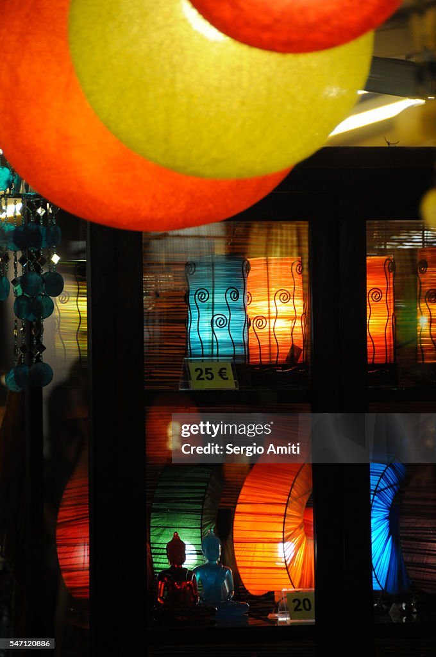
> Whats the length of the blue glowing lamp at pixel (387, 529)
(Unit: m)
0.30m.
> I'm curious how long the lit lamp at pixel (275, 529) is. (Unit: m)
0.29m.
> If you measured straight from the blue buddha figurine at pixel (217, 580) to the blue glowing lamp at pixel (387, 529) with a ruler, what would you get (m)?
0.42m.
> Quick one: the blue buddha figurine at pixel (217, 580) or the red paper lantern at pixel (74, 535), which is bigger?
The red paper lantern.
